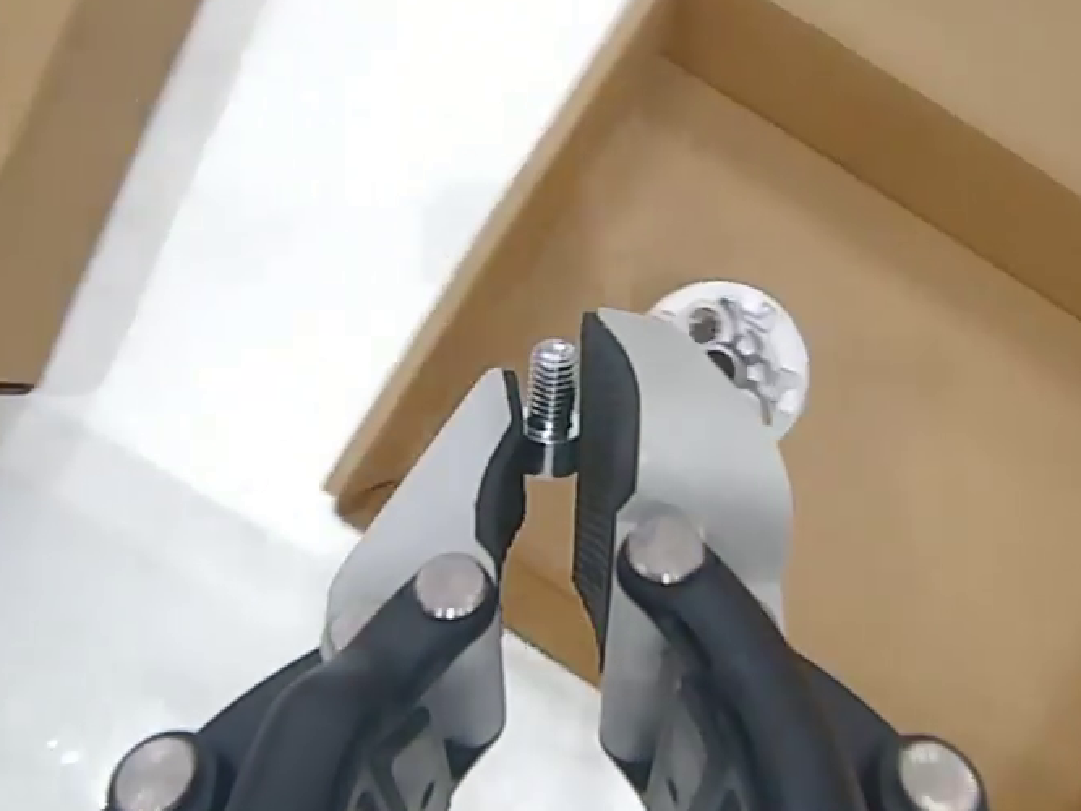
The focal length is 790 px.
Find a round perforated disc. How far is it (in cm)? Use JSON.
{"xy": [757, 364], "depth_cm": 25.5}
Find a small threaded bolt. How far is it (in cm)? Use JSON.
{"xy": [548, 411], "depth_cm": 12.2}
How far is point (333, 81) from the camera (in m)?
0.319
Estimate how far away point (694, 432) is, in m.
0.102
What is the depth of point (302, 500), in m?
0.313
